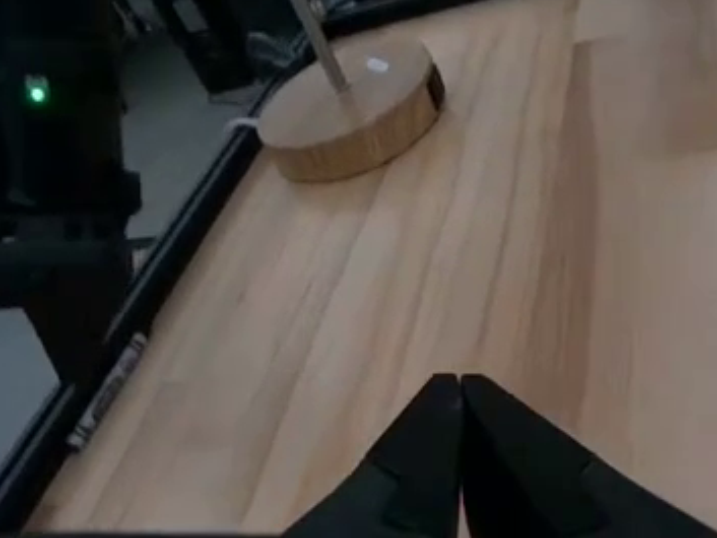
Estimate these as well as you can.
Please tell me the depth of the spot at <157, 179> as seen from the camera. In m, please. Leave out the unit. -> 2.61
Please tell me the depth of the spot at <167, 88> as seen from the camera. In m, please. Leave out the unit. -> 3.36
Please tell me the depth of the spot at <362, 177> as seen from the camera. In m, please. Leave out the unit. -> 0.45
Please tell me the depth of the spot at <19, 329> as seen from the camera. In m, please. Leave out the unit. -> 2.18
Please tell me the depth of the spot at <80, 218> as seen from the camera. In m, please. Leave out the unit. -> 0.25
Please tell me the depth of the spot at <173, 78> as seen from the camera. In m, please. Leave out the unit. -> 3.46
